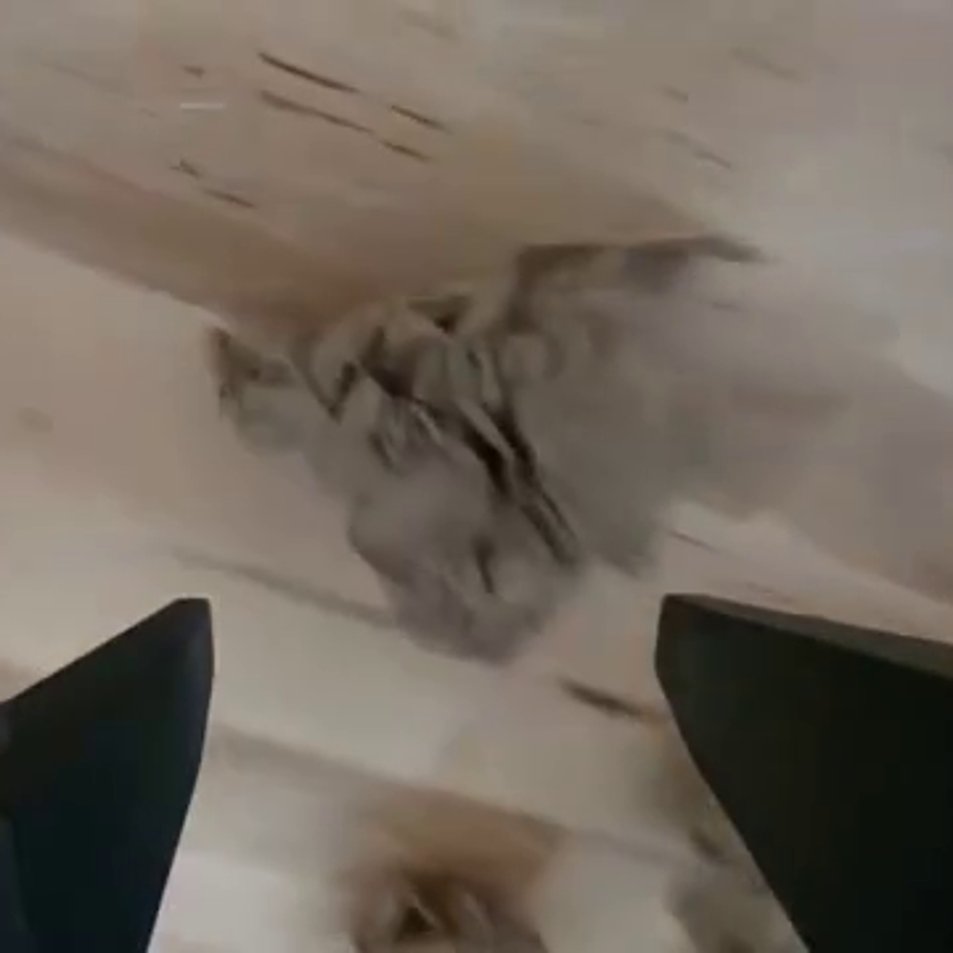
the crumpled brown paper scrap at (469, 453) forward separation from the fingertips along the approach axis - 4.5 centimetres
